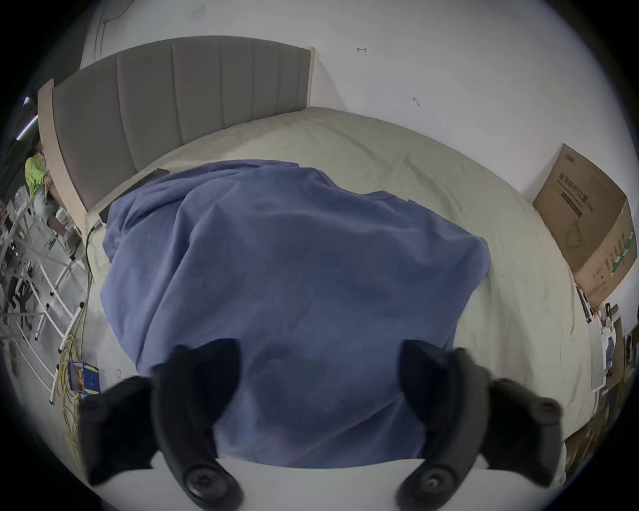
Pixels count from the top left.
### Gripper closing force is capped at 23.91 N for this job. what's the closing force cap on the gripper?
The closing force is capped at 23.91 N.

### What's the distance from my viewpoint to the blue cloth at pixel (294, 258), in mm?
Around 155 mm.

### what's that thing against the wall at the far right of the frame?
It's a brown cardboard box.

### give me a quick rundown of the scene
A blue-purple garment or cloth is spread out on a bed with a pale sheet and a padded headboard, next to a white wall. A metal rack and some cables are on the floor at the left, and there's a carton with other clutter on the right. Two black gripper fingers show at the bottom.

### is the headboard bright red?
No, it's grey.

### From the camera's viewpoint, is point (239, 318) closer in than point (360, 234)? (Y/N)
Y.

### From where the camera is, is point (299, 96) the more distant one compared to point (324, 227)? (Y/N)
Y.

